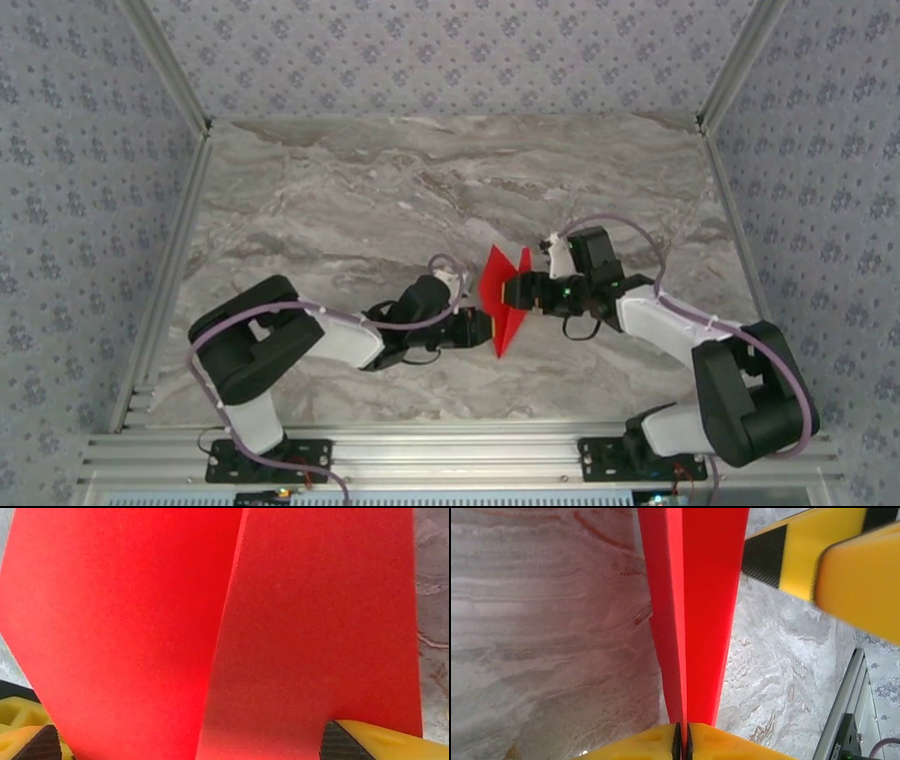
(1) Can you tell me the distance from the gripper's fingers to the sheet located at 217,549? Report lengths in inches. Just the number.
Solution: 1.9
